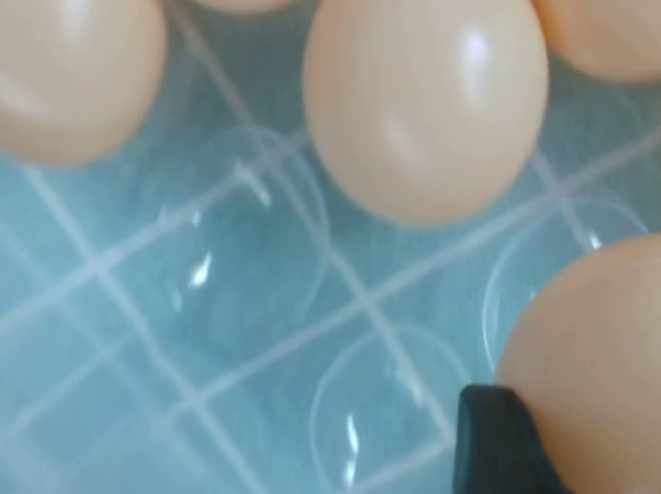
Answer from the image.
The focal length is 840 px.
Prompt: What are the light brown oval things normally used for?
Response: Cooking and eating

Prompt: Calculate the distance from the surface at (x=653, y=252) to the egg at (x=651, y=404). Use meters.
Response: Taking depth into account, the surface at (x=653, y=252) and the egg at (x=651, y=404) are 0.021 m apart.

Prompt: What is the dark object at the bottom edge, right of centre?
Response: Probably a gripper fingertip

Prompt: I'd like the distance from the camera to the surface at (x=243, y=321). Use meters.
Response: The surface at (x=243, y=321) is at a depth of 0.196 m.

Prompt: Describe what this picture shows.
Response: Several smooth, light brown eggs are seen close up, most of them cut off by the edges of the picture. Below them are clear, shiny rounded shapes that look like empty hollows in a see-through holder, over a blue-green surface with pale crossing lines. A dark piece, probably a gripper fingertip, reaches in from the bottom beside one of the eggs.

